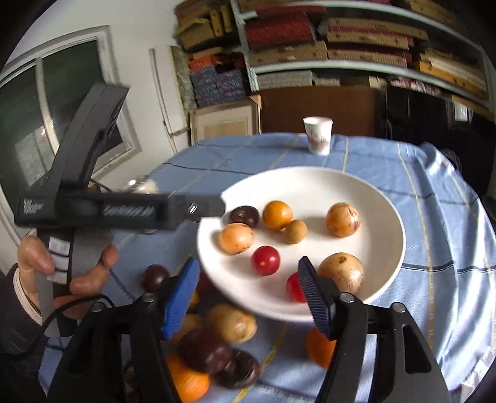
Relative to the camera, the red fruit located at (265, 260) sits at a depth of 7.1 in.
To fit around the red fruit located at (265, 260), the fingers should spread 1.1 in.
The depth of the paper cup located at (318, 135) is 16.0 in.
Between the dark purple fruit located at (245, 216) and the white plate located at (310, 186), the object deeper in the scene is the white plate.
